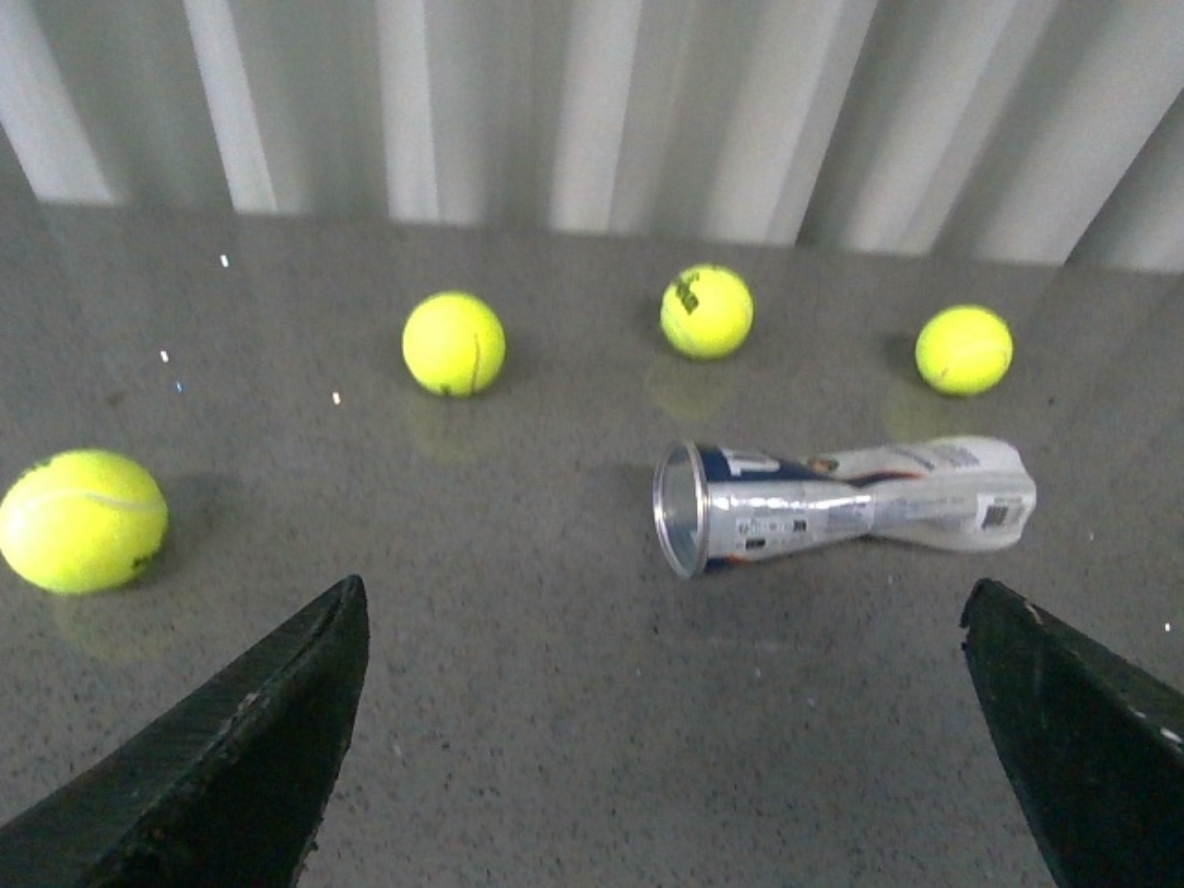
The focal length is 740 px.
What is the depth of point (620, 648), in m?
0.373
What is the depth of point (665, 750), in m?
0.340
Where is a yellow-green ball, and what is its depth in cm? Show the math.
Pixel: (84, 517)
Opposite edges: (84, 450), (84, 592)
Size in the image = 592 − 450 = 142 px
Actual size ≈ 6.6 cm
Distance from the camera = focal length × actual size ÷ size in the image = 740 × 6.6 ÷ 142 = 34.4 cm
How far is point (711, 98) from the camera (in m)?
0.638
